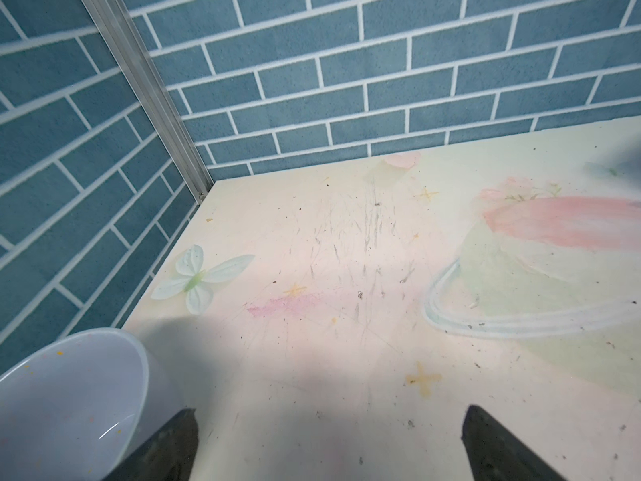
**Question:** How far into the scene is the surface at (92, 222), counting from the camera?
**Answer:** That's 33.6 centimeters.

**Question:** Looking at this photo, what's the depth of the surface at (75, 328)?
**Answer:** About 30.3 centimeters.

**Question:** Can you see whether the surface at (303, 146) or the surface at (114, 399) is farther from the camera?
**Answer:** The surface at (303, 146).

